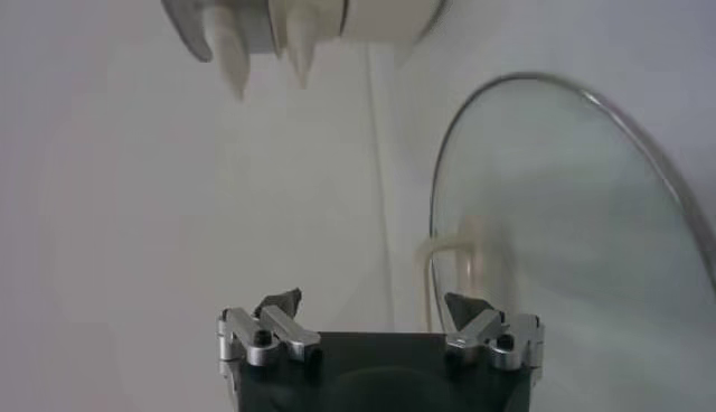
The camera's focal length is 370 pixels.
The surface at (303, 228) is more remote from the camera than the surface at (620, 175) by 453 millimeters.
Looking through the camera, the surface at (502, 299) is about 283 millimeters away.
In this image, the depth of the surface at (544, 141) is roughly 215 millimeters.
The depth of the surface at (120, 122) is 573 millimeters.
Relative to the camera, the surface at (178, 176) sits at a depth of 591 millimeters.
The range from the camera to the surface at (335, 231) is 628 millimeters.
